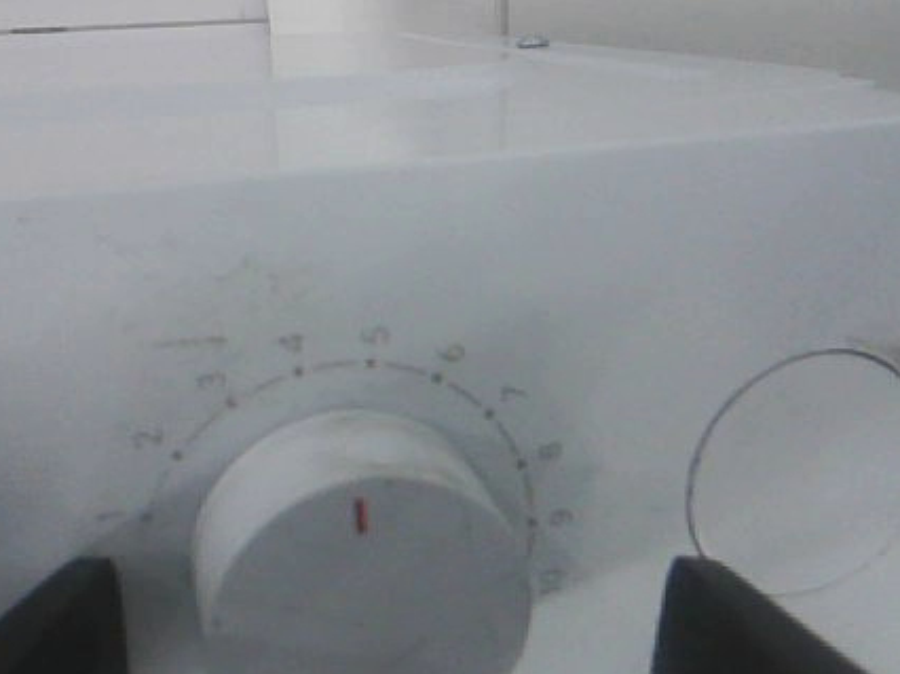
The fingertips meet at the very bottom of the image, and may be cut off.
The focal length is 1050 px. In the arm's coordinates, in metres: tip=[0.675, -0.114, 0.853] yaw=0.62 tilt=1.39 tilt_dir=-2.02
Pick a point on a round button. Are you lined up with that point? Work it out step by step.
Round button: pixel (814, 465)
Going straight down, the gripper lands at: (395, 635)
Gap right in the picture ≈ -0.014 m (measured in the arm's xy plane; from this camera angle, the point appears right of the landing spot)
Gap up in the picture ≈ -0.002 m
Picture right, in the arm's axes = (cos(yaw), sin(yaw)) = (cos(0.62), sin(0.62)) = (0.814, 0.581)
Picture up, in the arm's axes = (-sin(yaw), cos(yaw)) = (-0.581, 0.814)
Move = gap right · picture right + gap up · picture up = -0.014 · (0.814, 0.581) + (-0.002) · (-0.581, 0.814) = (-0.010, -0.010) m
New position = tip + move = (0.675, -0.114) + (-0.010, -0.010) = (0.665, -0.124) m
Distance to move = √((-0.010)² + (-0.010)²) = 0.014 m
Lined up (within 0.02 m)? 0.014 < 0.02, so yes
